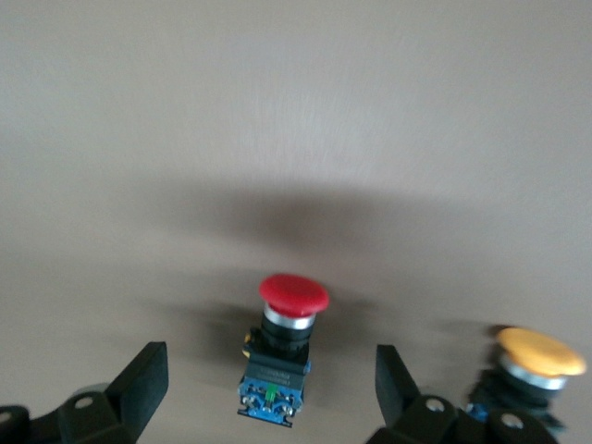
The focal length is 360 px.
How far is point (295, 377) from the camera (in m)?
0.195
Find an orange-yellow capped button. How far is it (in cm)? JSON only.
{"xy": [533, 360], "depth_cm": 18.8}
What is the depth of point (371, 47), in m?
0.194
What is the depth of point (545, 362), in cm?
18.6
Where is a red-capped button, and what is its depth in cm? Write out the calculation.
Pixel: (284, 345)
Edge pixels: (261, 419), (298, 276)
Apparent size = √((298 − 261)² + (419 − 276)²) = 148 px
True size ≈ 8.2 cm
Distance = focal length × true size / apparent size = 360 × 8.2 / 148 = 19.9 cm
